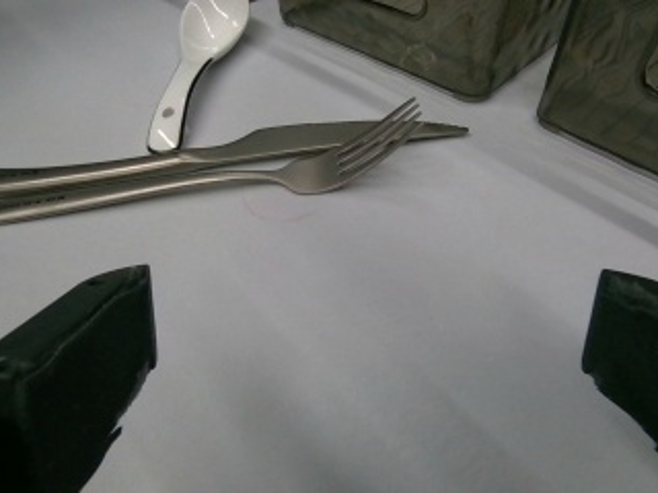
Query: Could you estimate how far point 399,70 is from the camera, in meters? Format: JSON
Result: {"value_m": 0.233}
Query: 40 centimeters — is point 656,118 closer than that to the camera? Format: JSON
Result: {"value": true}
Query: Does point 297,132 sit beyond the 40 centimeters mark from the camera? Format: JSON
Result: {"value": false}
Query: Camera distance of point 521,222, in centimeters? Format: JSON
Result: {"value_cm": 16.6}
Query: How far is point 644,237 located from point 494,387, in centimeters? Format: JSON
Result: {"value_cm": 8.1}
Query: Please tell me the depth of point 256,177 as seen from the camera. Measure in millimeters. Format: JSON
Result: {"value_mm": 188}
